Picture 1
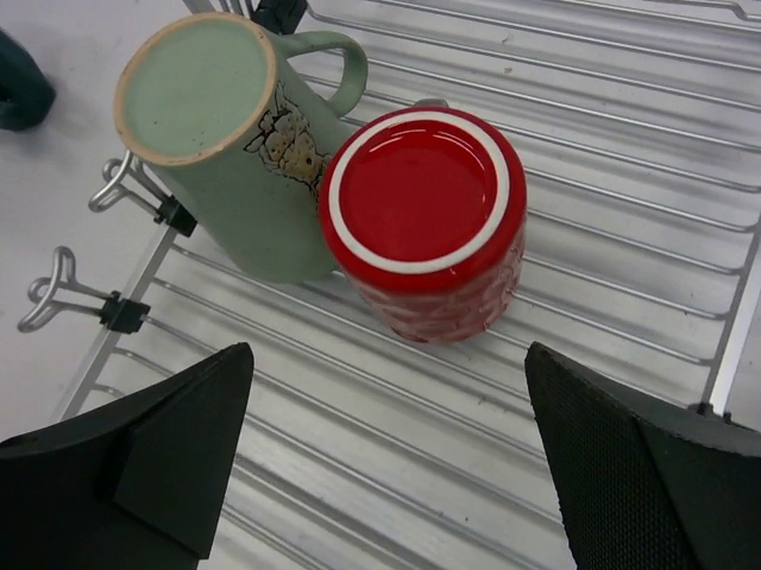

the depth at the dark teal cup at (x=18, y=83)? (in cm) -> 38.5
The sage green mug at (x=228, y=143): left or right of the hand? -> left
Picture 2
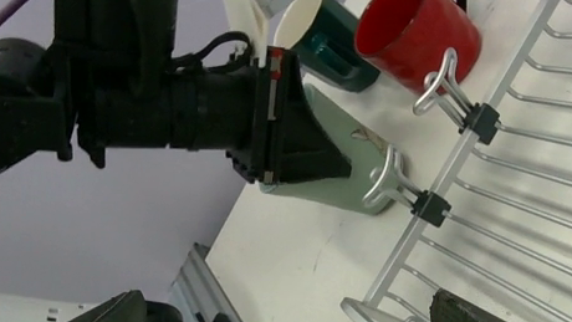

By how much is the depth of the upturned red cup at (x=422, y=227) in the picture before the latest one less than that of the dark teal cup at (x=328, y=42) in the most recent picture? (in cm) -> 33.6
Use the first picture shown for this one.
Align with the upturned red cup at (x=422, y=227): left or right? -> right
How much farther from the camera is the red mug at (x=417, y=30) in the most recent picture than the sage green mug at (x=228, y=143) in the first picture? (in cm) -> 23.2
